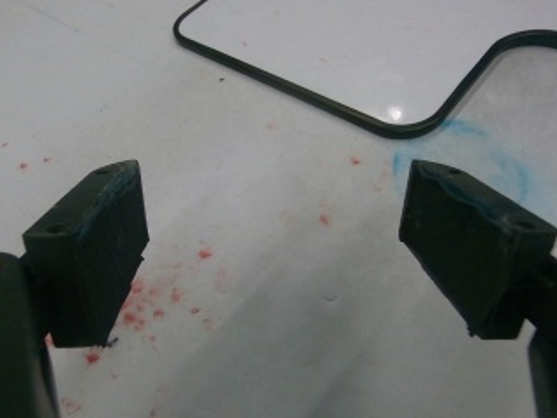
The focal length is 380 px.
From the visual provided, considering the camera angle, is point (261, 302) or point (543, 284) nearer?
point (543, 284)

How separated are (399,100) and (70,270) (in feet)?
0.459

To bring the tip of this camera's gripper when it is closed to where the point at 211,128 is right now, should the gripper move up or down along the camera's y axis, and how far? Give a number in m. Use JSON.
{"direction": "up", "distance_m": 0.033}

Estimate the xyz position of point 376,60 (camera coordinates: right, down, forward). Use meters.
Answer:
(0.045, -0.068, 0.176)

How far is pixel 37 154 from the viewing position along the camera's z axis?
17.9cm

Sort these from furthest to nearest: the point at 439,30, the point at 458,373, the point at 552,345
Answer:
the point at 439,30 > the point at 458,373 > the point at 552,345

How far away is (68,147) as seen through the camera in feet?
0.586

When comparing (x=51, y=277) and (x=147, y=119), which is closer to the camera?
(x=51, y=277)

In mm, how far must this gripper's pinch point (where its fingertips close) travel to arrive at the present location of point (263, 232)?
35

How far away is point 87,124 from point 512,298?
190mm

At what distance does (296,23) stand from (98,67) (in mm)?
115

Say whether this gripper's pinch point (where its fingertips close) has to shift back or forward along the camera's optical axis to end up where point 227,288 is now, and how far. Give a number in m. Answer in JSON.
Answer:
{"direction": "forward", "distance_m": 0.023}

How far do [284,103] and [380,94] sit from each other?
0.138 ft

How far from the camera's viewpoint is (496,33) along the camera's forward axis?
0.174m

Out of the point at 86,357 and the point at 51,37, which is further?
the point at 51,37

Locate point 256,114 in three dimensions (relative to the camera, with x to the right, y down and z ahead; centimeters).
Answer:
(-1.0, -4.4, 17.3)

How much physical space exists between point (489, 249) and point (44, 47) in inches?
10.60

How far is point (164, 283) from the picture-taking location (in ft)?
0.440

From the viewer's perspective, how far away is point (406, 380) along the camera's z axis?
109mm

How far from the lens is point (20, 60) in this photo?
0.746ft

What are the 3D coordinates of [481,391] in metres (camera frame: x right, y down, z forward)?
(0.055, 0.050, 0.106)

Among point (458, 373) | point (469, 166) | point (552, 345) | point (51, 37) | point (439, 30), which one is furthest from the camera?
point (51, 37)

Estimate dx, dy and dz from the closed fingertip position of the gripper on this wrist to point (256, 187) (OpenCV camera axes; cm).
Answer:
(-0.7, -0.4, 4.4)

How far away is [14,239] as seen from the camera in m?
0.152

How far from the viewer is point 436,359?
0.111 m

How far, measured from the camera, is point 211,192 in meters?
0.153

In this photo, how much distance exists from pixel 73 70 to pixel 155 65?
2.07 inches
